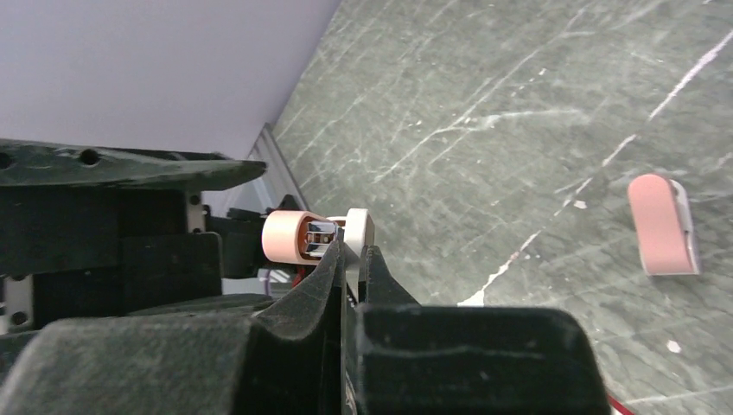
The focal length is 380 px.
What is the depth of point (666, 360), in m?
0.24
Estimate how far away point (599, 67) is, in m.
0.30
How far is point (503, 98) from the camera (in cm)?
36.5
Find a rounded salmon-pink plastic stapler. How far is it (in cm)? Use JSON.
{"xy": [658, 194], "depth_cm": 22.6}
